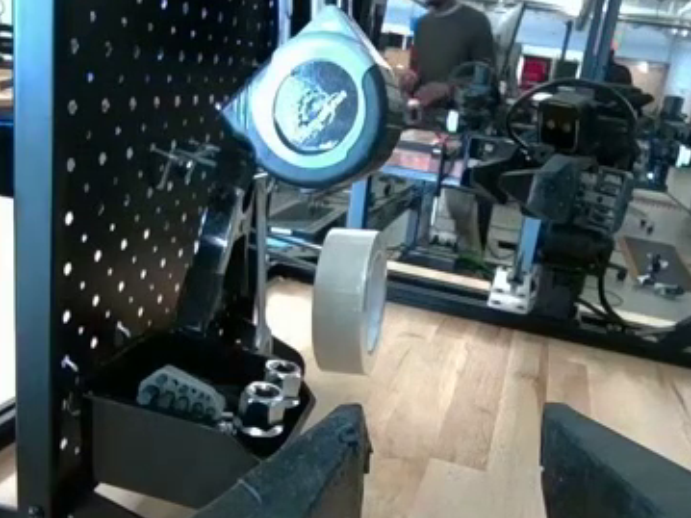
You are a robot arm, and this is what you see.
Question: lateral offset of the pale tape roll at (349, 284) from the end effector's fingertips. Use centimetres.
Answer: left: 4.9

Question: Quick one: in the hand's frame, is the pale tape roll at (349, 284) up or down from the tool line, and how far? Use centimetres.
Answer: down: 6.9

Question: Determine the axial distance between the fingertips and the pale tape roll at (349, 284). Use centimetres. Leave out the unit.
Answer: 33.1

